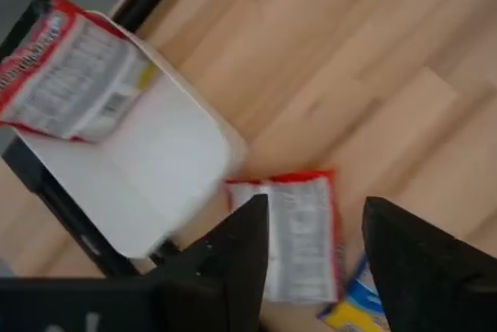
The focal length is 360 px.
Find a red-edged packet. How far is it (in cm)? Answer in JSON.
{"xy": [305, 248], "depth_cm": 31.8}
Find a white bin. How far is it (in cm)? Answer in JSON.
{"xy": [140, 180], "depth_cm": 37.1}
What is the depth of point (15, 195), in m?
0.411
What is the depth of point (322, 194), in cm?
31.5
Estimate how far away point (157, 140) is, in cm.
36.9
